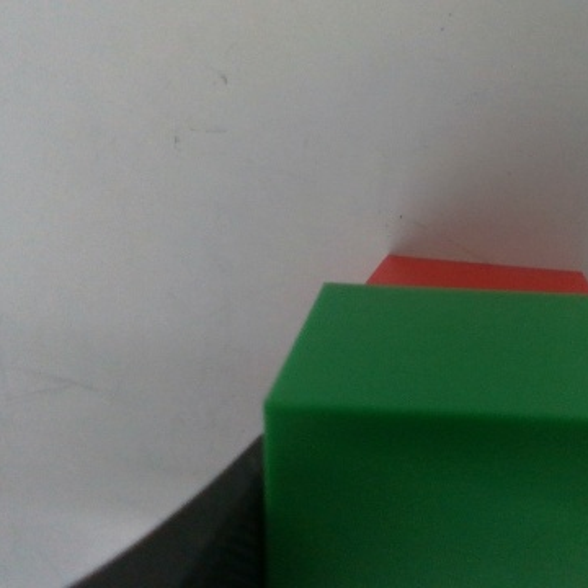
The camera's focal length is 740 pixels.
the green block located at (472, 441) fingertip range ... 33mm
